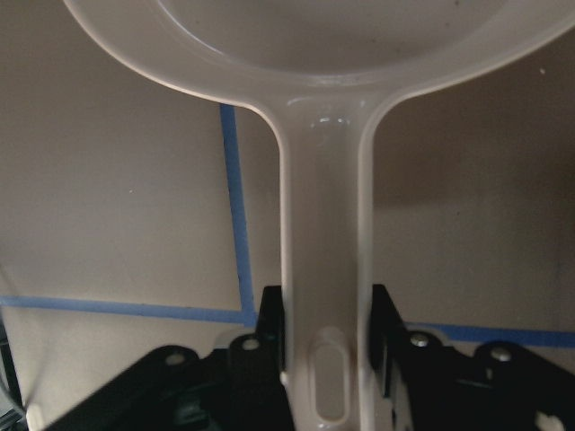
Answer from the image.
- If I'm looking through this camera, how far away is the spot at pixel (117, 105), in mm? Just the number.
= 316
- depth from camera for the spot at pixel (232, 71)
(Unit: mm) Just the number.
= 179
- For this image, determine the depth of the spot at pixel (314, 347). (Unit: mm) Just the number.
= 150
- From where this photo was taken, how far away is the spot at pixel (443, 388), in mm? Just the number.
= 92
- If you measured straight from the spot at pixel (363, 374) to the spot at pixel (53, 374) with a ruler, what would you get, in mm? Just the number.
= 384
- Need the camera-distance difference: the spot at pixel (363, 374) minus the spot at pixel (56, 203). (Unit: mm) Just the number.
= -210
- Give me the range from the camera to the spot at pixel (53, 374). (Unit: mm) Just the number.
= 411
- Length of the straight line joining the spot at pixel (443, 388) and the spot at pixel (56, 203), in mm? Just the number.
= 359
